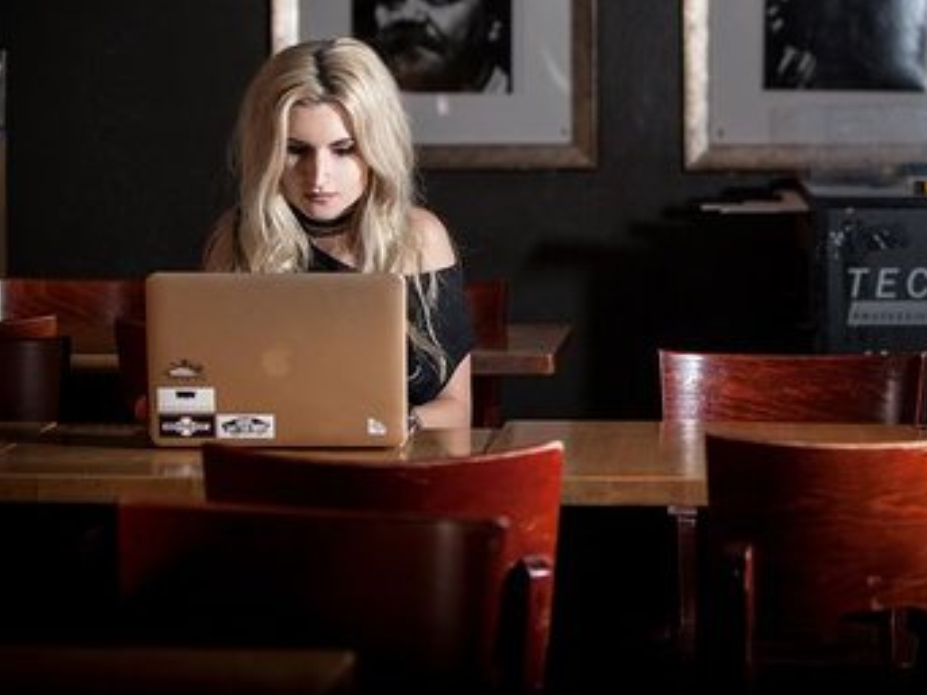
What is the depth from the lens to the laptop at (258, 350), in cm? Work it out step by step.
Edges: (145, 356), (407, 356)
True size parallel to the image plane ≈ 38.8 cm
Size in the image = 407 − 145 = 262 px
Focal length ≈ 2150 px
Distance = focal length × true size / size in the image = 2150 × 38.8 / 262 = 318.4 cm
